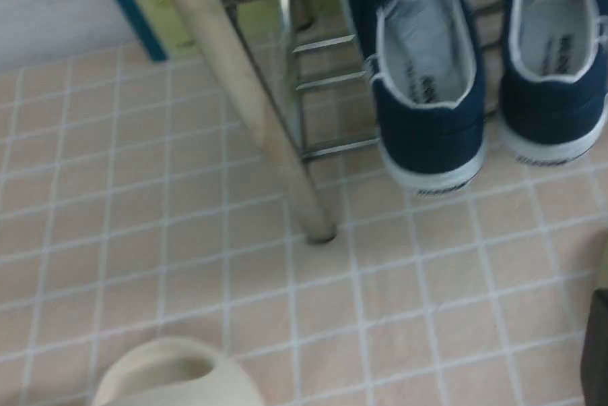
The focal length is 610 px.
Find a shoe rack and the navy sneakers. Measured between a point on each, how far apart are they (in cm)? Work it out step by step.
Shoe rack: at (242, 83), depth: about 30.6 cm
Navy sneakers: at (431, 111), depth: about 32.8 cm
Gap in the image plane: about 9.7 cm
Depth gap = 32.8 - 30.6 = 2.2 cm
Straight-line distance = sqrt(gap in the image plane^2 + depth gap^2) = sqrt(9.7^2 + 2.2^2) = 9.9 cm
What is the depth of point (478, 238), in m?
0.463
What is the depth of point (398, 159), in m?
0.371
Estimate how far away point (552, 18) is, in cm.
40.7
